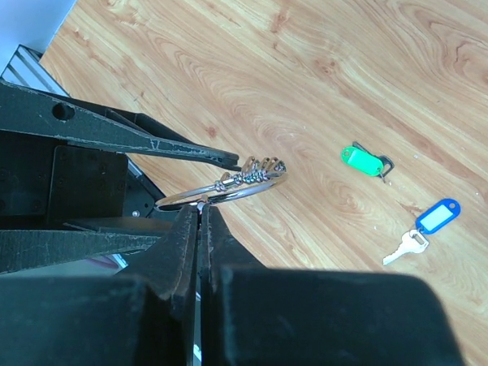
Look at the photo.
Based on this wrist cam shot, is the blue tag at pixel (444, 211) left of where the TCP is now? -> No
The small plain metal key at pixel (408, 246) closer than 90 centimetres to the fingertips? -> Yes
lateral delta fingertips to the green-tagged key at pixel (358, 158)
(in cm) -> From here, 19.4 centimetres right.
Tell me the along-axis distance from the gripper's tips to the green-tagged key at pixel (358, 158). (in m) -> 0.190 metres more.
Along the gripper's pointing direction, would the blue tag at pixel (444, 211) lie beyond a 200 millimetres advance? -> No
